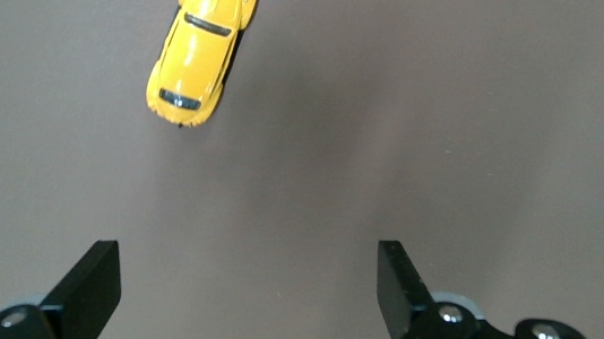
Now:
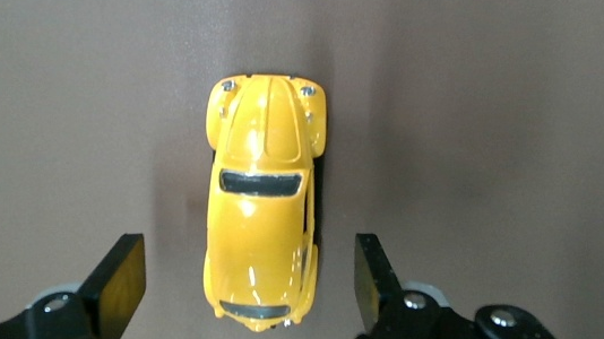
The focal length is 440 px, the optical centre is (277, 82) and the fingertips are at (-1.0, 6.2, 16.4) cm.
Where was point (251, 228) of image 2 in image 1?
[194, 46]
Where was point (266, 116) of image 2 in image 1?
out of view
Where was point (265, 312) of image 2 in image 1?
[185, 101]
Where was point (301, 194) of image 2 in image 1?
[228, 40]
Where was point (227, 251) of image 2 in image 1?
[174, 56]
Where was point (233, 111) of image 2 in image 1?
out of view
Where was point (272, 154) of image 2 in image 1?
[218, 13]
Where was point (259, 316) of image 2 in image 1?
[179, 105]
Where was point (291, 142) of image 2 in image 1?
[231, 10]
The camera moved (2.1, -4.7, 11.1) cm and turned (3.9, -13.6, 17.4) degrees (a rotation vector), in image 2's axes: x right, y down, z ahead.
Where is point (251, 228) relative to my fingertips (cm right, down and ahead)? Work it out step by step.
In image 1: (194, 46)
Lens distortion: small
Without the rotation = (194, 46) rotated by (-3.9, 13.6, -17.4) degrees = (296, 86)
Shift in y = 86 - 228 = -142 px
Pixels from centre = 86 - 82 = 4 px
Depth = (focal length × move down - pixels from centre × move ahead) / shift = (440 × (-4.7) - 4 × 11.1) / (-142) = (-2068 - 44.4) / (-142) = -2112.4 / (-142) = 14.9 cm
Right of the camera = (x - centre x) × depth / focal length = (251 - 277) × 14.9 / 440 = -0.9 cm
Down from the camera = (y - centre y) × depth / focal length = (228 - 82) × 14.9 / 440 = 4.9 cm
From the fingertips = (right, down, depth) - fingertips = (-0.9, 4.9, 14.9) - (-1.0, 6.2, 16.4) = (0.1, -1.3, -1.5) cm
Would the fingertips close on that exact spot? maybe
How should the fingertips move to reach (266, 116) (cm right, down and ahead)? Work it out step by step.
In image 1: out of view, so can't triangulate
Depth by eye ≈ 15.8 cm
Right of the camera = (x - centre x) × depth / focal length = (266 - 277) × 15.8 / 440 = -0.4 cm
Down from the camera = (y - centre y) × depth / focal length = (116 - 82) × 15.8 / 440 = 1.2 cm
From the fingertips = (right, down, depth) - fingertips = (-0.4, 1.2, 15.8) - (-1.0, 6.2, 16.4) = (0.6, -5.0, -0.6) cm
Would the fingertips close on that exact spot? no
